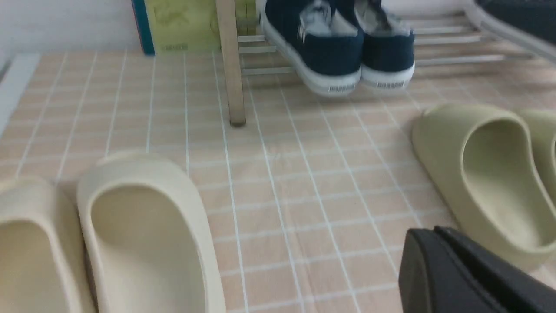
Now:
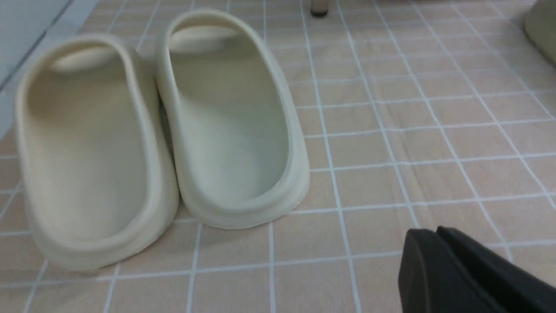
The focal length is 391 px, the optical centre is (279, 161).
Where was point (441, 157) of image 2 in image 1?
[339, 292]
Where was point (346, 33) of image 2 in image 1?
[262, 146]
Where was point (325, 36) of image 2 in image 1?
[244, 150]
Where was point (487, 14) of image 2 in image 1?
[382, 122]
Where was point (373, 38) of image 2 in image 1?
[286, 152]
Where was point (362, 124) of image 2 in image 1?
[274, 257]
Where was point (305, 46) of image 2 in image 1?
[225, 163]
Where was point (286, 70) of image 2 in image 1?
[208, 194]
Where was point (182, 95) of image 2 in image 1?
[106, 247]
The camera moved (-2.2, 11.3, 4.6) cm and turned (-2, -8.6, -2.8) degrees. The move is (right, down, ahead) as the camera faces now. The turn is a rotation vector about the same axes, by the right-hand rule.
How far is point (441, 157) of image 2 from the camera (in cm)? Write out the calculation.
Match in image 1: (339, 292)
Lens distortion: small
Without the rotation = (339, 292) rotated by (2, 8.6, 2.8) degrees = (393, 285)
Parallax in y = 285 - 157 = 128 px
Pixels from centre = 285 - 161 = 124 px
Depth = (focal length · move down - pixels from centre · move ahead) / parallax = (391 · 11.3 - 124 · 4.6) / 128 = (4418.3 - 570.4) / 128 = 3847.9 / 128 = 30.1 cm
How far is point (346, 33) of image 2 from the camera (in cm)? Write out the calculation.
Match in image 1: (262, 146)
Lens distortion: small
Without the rotation = (262, 146) rotated by (2, 8.6, 2.8) degrees = (322, 133)
Parallax in y = 133 - 33 = 100 px
Pixels from centre = 133 - 161 = -28 px
Depth = (focal length · move down - pixels from centre · move ahead) / parallax = (391 · 11.3 - (-28) · 4.6) / 100 = (4418.3 - (-128.8)) / 100 = 4547.1 / 100 = 45.5 cm
